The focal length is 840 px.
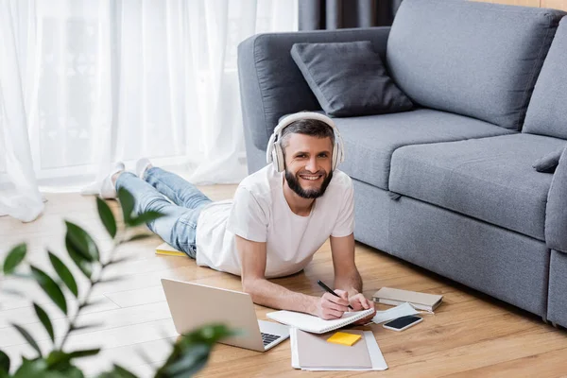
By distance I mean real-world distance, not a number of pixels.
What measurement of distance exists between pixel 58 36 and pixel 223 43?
864 mm

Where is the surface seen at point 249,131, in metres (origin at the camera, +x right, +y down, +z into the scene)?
(-0.16, -0.27, 3.96)

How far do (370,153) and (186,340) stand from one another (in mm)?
2811

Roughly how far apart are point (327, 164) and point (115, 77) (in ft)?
6.43

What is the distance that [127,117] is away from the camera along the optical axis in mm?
4434

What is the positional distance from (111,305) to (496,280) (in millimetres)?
1278

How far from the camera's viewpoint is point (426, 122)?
3525mm

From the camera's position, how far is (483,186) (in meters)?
2.71

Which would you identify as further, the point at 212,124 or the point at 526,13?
the point at 212,124

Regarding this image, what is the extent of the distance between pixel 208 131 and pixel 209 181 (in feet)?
0.95

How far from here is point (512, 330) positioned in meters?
2.61

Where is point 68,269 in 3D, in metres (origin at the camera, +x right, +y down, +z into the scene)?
(-0.12, 0.05, 0.48)

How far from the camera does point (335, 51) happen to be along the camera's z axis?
3.81m

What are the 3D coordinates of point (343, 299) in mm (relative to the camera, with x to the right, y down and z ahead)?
(180, 329, 2523)

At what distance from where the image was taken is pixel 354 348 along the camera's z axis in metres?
2.46

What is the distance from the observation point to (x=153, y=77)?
4453 mm

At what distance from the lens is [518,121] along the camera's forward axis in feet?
11.2

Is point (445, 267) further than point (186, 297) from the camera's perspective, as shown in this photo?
Yes

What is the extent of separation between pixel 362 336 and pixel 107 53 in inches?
91.2

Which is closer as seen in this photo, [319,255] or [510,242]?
[510,242]

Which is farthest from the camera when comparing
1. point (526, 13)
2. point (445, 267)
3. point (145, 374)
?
point (526, 13)

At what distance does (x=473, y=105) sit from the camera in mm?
3549

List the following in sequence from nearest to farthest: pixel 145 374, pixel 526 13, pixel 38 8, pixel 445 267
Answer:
pixel 145 374
pixel 445 267
pixel 526 13
pixel 38 8
